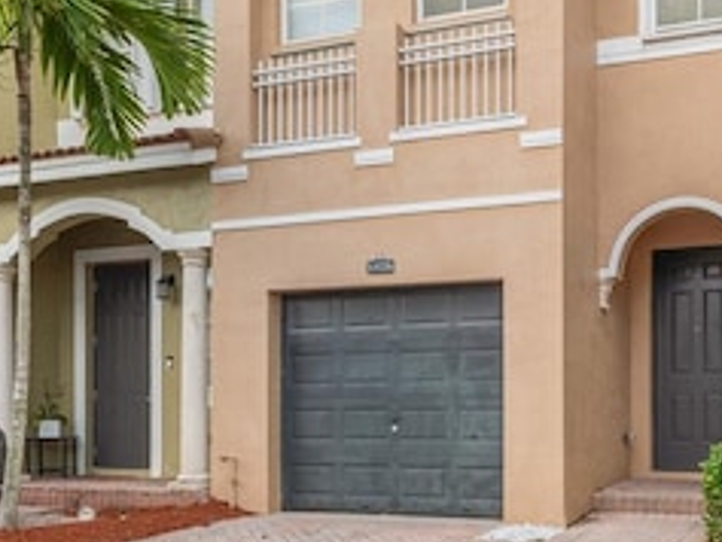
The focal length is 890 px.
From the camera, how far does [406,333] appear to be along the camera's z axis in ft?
31.2

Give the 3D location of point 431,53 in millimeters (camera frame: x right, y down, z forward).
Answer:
(795, -2294, 9565)

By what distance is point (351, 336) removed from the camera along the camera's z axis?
9.89 m

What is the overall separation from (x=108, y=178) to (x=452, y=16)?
463 cm

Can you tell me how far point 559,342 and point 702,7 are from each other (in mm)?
3941

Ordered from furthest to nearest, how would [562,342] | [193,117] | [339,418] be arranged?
[193,117] > [339,418] > [562,342]

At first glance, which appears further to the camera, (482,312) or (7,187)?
(7,187)

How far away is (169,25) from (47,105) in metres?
4.97

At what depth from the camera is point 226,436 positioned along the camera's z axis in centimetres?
1029

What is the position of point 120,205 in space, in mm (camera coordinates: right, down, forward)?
(-2698, -749, 11469)

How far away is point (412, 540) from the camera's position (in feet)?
26.4

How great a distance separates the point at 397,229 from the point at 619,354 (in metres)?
2.79

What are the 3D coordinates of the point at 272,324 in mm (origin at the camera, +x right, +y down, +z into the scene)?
(-886, 603, 10255)

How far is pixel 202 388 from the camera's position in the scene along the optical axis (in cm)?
1088

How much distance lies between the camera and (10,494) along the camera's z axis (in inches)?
359

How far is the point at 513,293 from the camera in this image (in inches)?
339

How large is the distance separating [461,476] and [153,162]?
5.05m

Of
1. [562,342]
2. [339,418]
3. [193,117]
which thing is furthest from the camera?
[193,117]

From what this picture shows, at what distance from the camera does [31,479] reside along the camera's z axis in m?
12.4

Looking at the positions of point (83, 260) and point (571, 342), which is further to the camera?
point (83, 260)

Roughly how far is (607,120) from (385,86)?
2.39m

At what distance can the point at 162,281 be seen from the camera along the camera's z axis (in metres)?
12.2

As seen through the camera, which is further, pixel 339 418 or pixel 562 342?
pixel 339 418
